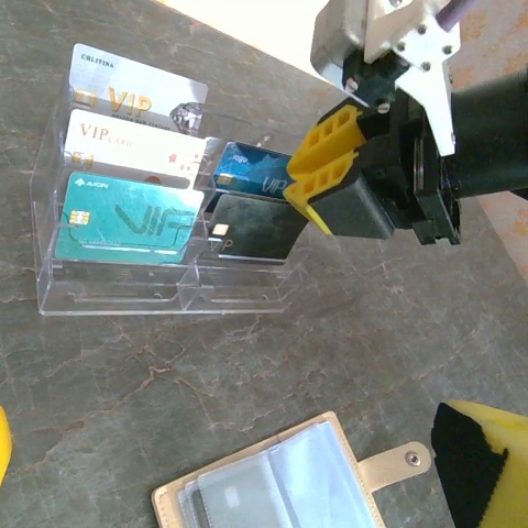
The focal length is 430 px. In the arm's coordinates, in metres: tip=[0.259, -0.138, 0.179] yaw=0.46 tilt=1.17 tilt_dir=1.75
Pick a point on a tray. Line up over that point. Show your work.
Tray: at (120, 303)
Spot straight below the gripper: (38, 510)
Gap right in the image ≈ 0.024 m
Gap up in the image ≈ 0.123 m
Image right, in the arm's axes = (cos(yaw), sin(yaw)) = (cos(0.46), sin(0.46)) = (0.896, 0.444)
Image up, in the arm's axes = (-sin(yaw), cos(yaw)) = (-0.444, 0.896)
Move = gap right × image right + gap up × image up = 0.024 × (0.896, 0.444) + 0.123 × (-0.444, 0.896) = (-0.033, 0.121) m
Goal = tip + move = (0.259, -0.138) + (-0.033, 0.121) = (0.226, -0.017) m
Distance to move = √((-0.033)² + 0.121²) = 0.125 m
Already lined up (within 0.02 m)? 0.125 ≥ 0.02, so no
